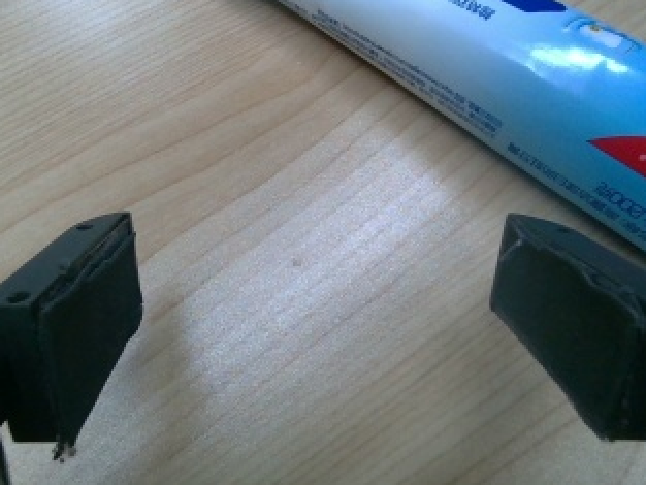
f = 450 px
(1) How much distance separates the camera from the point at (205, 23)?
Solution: About 0.153 m.
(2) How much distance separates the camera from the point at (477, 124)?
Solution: About 0.126 m.
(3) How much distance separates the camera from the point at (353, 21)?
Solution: About 0.133 m.
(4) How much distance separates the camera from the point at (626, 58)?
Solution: About 0.107 m.
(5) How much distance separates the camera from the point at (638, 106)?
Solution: About 0.104 m.
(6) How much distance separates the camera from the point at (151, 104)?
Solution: About 0.138 m.
